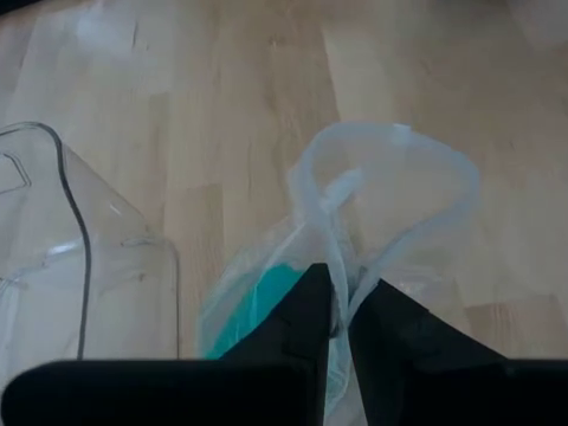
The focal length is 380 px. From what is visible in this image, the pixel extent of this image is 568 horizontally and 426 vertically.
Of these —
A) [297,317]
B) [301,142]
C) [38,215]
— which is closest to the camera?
[297,317]

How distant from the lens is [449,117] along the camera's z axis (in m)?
0.235

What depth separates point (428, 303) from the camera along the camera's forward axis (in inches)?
7.61

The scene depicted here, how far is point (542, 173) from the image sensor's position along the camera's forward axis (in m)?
0.203

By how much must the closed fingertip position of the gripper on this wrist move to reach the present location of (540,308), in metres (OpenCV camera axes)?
(0.108, 0.026, 0.069)

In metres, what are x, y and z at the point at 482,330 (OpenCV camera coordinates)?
(0.097, 0.057, 0.181)

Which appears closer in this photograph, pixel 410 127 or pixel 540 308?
pixel 540 308

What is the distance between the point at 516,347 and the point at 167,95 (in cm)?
29.8

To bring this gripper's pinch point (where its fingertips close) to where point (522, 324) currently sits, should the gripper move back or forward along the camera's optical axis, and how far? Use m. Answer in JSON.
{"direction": "forward", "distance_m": 0.068}

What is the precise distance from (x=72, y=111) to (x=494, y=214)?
13.60 inches

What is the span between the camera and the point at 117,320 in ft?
0.799

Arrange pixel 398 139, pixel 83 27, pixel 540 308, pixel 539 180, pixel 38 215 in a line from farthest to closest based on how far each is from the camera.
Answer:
pixel 83 27 > pixel 38 215 > pixel 398 139 > pixel 539 180 > pixel 540 308

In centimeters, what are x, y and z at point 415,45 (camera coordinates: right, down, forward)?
(9.3, -11.8, 26.6)

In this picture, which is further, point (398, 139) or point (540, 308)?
point (398, 139)

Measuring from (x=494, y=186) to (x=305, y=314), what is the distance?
180 millimetres

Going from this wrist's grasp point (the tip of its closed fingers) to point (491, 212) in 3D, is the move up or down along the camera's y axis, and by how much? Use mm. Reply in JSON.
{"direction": "up", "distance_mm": 20}

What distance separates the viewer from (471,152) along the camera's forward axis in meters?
0.221

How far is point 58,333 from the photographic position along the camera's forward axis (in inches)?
9.94

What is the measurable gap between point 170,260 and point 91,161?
12.4 cm

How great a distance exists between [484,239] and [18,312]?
0.994 ft

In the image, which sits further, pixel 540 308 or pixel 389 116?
pixel 389 116

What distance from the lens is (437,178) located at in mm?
219

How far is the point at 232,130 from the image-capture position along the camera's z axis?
0.926ft

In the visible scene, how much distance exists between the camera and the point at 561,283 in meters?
0.179

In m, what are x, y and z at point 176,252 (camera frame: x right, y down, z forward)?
(-0.069, 0.026, 0.252)

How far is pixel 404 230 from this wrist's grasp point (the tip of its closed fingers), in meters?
0.117

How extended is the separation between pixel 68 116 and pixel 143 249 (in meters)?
0.168
